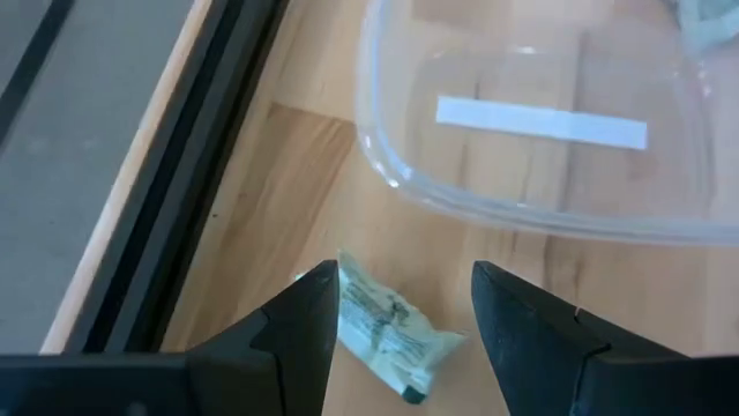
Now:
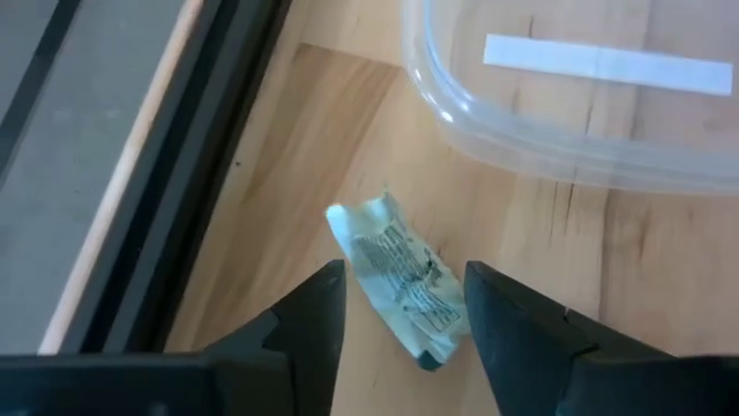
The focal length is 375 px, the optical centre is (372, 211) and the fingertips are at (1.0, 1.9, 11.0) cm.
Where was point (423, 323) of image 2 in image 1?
[401, 361]
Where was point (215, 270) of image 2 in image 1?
[194, 314]
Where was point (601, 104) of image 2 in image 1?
[539, 158]
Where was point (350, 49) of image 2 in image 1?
[317, 108]
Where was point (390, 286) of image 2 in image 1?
[363, 333]
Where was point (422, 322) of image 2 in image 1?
[399, 361]
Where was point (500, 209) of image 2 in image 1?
[453, 255]
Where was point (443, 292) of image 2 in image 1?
[413, 330]
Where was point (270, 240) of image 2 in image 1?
[246, 286]
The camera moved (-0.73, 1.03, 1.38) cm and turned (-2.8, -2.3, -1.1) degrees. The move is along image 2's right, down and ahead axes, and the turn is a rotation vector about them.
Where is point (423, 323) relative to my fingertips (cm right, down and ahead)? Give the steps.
Match in image 1: (401, 361)
Lens distortion: small
With the camera's turn undone = (401, 361) rotated by (2.8, 2.3, 1.1) degrees = (413, 341)
Disparity in y = 341 - 323 = 18 px
Pixels from centre = 341 - 211 = 130 px
Depth = (focal length * move down - pixels from centre * move ahead) / disparity = (375 * 1.03 - 130 * 1.38) / 18 = (386.25 - 179.4) / 18 = 206.85 / 18 = 11.5 cm
Right of the camera = (x - centre x) * depth / focal length = (423 - 372) * 11.5 / 375 = 1.6 cm
Down from the camera = (y - centre y) * depth / focal length = (323 - 211) * 11.5 / 375 = 3.4 cm
From the fingertips = (right, down, depth) - fingertips = (1.6, 3.4, 11.5) - (1.0, 1.9, 11.0) = (0.6, 1.5, 0.5) cm
Between the fingers? maybe
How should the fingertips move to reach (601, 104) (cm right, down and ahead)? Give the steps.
Match in image 1: (539, 158)
Lens distortion: small
With the camera's turn undone = (539, 158) rotated by (2.8, 2.3, 1.1) degrees = (560, 141)
Disparity in x = 560 - 601 = -41 px
Pixels from centre = 560 - 372 = 188 px
Depth = (focal length * move right - pixels from centre * move ahead) / disparity = (375 * (-0.73) - 188 * 1.38) / (-41) = (-273.75 - 259.44) / (-41) = -533.19 / (-41) = 13.0 cm
Right of the camera = (x - centre x) * depth / focal length = (601 - 372) * 13.0 / 375 = 7.9 cm
Down from the camera = (y - centre y) * depth / focal length = (104 - 211) * 13.0 / 375 = -3.7 cm
From the fingertips = (right, down, depth) - fingertips = (7.9, -3.7, 13.0) - (1.0, 1.9, 11.0) = (6.9, -5.6, 2.0) cm
Between the fingers? no
